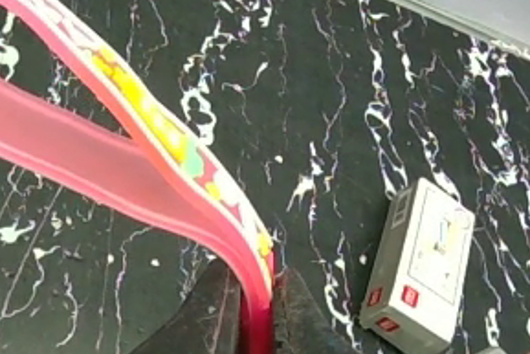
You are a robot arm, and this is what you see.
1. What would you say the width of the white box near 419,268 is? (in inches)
2.3 in
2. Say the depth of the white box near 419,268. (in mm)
472 mm
